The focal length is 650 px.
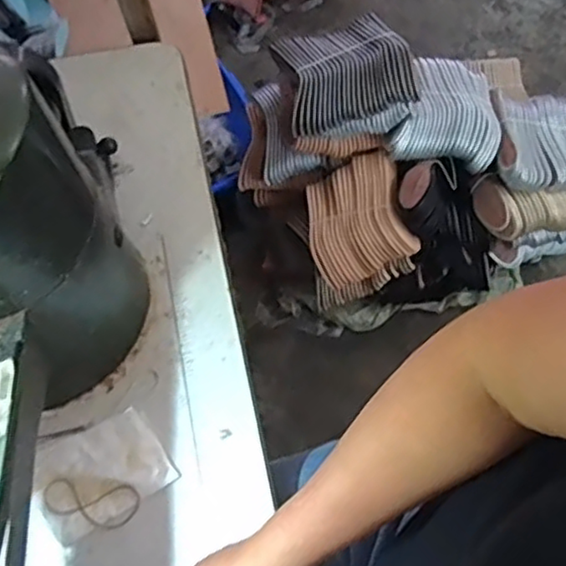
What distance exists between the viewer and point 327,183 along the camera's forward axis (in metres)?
1.36

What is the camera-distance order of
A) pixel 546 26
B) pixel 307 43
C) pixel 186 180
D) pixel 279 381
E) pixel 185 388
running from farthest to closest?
pixel 546 26, pixel 279 381, pixel 307 43, pixel 186 180, pixel 185 388

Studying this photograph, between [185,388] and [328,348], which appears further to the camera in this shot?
[328,348]

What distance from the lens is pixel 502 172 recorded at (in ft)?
4.26

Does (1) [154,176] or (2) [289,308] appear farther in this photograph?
(2) [289,308]

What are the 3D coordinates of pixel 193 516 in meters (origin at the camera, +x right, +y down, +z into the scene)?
(-0.082, 0.216, 0.646)

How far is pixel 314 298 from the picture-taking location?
59.04 inches

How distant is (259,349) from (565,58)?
1.25 meters

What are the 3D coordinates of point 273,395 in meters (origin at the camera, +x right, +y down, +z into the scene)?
(-0.017, 0.241, 1.444)

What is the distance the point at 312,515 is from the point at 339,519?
0.02 meters

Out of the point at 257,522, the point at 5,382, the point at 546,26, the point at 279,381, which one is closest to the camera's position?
the point at 5,382

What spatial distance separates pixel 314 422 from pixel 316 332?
0.687 ft

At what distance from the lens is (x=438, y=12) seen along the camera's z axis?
1891mm

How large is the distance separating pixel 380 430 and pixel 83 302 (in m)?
0.31

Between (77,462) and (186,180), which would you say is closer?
(77,462)

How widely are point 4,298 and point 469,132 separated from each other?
1023mm

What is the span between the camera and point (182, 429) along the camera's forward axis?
2.244ft

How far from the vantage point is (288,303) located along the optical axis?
1.52 meters

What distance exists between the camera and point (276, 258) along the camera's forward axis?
4.905 ft

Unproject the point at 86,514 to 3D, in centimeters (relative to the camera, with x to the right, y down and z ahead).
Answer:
(-17.9, 21.1, 64.5)

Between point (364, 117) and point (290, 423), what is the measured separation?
0.66 m

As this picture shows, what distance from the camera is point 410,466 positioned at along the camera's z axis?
407 millimetres

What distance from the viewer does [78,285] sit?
588 millimetres
